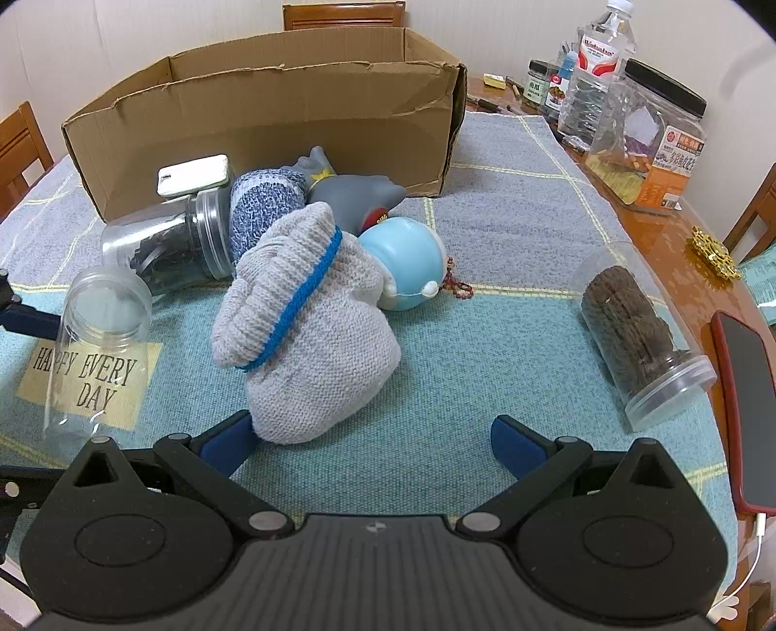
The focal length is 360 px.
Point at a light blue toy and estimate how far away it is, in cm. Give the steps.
Position in the image: (411, 255)
Edge pixels: (394, 217), (419, 303)
Size in the image = sqrt((419 - 394)^2 + (303 - 217)^2) = 90 px
Physical size ≈ 4.4 cm
Distance from the camera = focal length * physical size / size in the image = 360 * 4.4 / 90 = 17.6 cm
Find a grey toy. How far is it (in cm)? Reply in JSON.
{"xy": [359, 200], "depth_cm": 19.0}
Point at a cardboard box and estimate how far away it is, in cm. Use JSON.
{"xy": [376, 95], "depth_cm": 18.4}
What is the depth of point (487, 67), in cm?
96.1
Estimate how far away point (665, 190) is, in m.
0.26
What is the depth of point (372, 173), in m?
0.23
